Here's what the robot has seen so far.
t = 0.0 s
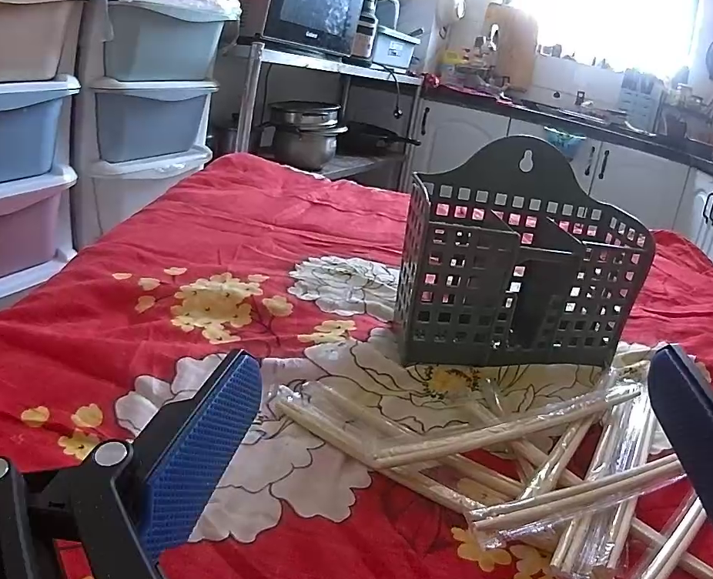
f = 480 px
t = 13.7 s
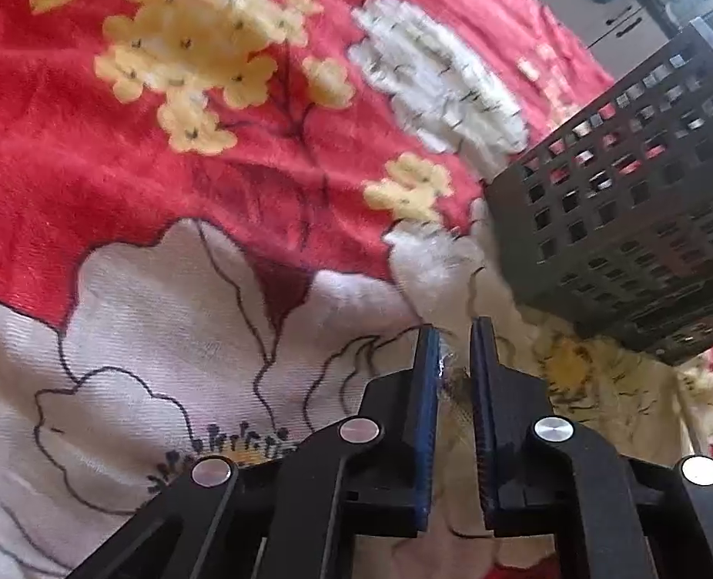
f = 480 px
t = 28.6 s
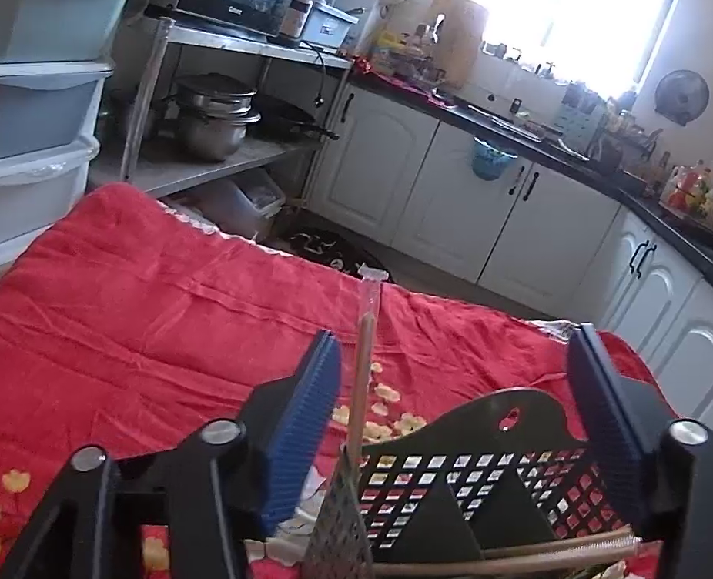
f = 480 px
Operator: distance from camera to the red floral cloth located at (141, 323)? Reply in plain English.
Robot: The camera sees the red floral cloth located at (141, 323) at a depth of 0.386 m.
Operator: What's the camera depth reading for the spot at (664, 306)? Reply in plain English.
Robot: In this image, the depth of the spot at (664, 306) is roughly 1.082 m.
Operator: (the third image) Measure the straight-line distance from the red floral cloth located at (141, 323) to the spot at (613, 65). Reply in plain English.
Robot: The red floral cloth located at (141, 323) and the spot at (613, 65) are 2.438 m apart.
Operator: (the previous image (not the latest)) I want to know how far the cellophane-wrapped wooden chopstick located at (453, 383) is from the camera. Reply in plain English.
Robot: The scene depth at the cellophane-wrapped wooden chopstick located at (453, 383) is 0.137 m.
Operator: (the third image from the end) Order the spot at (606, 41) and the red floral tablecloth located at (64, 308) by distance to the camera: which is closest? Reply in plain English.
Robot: Checking the spot at (606, 41) against the red floral tablecloth located at (64, 308), the one with less depth is the red floral tablecloth located at (64, 308).
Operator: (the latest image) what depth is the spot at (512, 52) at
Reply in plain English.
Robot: Seen from the camera, the spot at (512, 52) lies at a depth of 2.052 m.
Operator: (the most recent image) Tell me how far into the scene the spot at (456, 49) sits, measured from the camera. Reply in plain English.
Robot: Along the camera's viewing axis, the spot at (456, 49) is 2.043 m out.
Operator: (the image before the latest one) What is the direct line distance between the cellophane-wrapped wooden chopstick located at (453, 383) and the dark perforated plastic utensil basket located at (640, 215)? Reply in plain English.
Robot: The estimated distance from the dark perforated plastic utensil basket located at (640, 215) to the cellophane-wrapped wooden chopstick located at (453, 383) is 0.081 m.
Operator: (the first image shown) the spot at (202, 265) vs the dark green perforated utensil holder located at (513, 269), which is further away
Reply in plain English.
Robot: For the spot at (202, 265) versus the dark green perforated utensil holder located at (513, 269), the deeper object is the spot at (202, 265).
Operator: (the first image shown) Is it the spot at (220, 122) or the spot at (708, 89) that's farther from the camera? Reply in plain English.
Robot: Of the spot at (220, 122) and the spot at (708, 89), the camera is farther from the spot at (708, 89).
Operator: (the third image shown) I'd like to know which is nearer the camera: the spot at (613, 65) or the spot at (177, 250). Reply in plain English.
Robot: When the spot at (613, 65) and the spot at (177, 250) are compared by distance to the camera, the closer is the spot at (177, 250).
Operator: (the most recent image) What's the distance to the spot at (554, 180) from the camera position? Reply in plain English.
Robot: The spot at (554, 180) has a depth from the camera of 1.692 m.
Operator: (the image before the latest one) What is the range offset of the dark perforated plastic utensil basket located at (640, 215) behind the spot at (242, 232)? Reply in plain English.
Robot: Seen from the camera, the dark perforated plastic utensil basket located at (640, 215) lies further off than the spot at (242, 232) by about 0.024 m.
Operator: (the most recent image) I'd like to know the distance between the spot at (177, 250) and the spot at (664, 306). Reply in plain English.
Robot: distance from the spot at (177, 250) to the spot at (664, 306) is roughly 1.174 m
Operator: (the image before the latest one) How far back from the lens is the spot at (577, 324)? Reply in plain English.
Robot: The distance between the camera and the spot at (577, 324) comes out to 0.187 m.
